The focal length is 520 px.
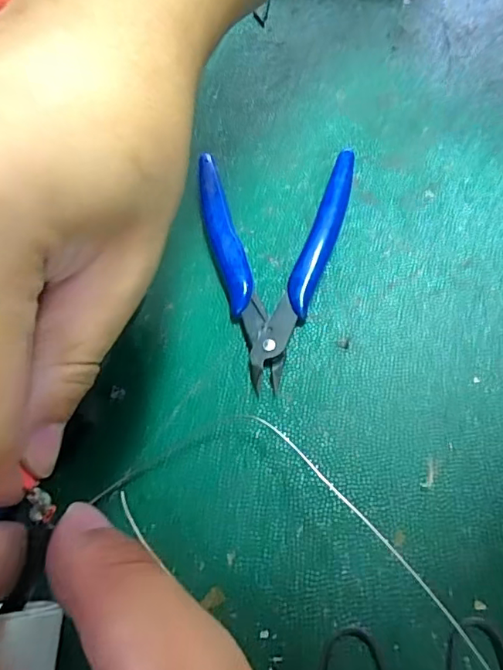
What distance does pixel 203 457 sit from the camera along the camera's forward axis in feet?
0.70

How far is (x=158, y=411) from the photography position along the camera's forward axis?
22.3cm

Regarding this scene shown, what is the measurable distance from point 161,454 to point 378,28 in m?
0.27

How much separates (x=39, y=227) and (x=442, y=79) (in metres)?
0.25

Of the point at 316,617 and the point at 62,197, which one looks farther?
the point at 316,617

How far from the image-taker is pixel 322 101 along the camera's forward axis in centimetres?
27.9

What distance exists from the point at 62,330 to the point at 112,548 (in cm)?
5.4

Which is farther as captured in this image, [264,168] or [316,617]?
[264,168]

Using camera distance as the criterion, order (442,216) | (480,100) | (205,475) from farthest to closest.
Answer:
(480,100)
(442,216)
(205,475)

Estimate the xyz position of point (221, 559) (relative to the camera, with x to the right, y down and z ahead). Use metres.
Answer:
(-0.009, 0.078, 0.197)

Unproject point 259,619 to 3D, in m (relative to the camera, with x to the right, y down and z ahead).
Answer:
(0.004, 0.094, 0.187)

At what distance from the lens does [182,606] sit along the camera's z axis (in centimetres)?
12.2

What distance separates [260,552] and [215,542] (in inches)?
0.67

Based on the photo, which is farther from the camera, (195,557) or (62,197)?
(195,557)

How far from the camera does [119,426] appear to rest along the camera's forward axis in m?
0.22

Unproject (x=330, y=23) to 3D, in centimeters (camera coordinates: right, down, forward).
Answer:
(5.0, -19.7, 30.6)

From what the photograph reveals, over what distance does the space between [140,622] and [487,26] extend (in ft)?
1.09

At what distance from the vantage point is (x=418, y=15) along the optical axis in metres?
0.29

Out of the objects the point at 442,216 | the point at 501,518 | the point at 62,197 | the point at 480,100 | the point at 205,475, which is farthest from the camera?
the point at 480,100

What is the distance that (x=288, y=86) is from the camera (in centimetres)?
28.6

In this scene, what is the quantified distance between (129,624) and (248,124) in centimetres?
24.0

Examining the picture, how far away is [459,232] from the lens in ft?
0.76

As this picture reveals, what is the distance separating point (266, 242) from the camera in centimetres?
24.8
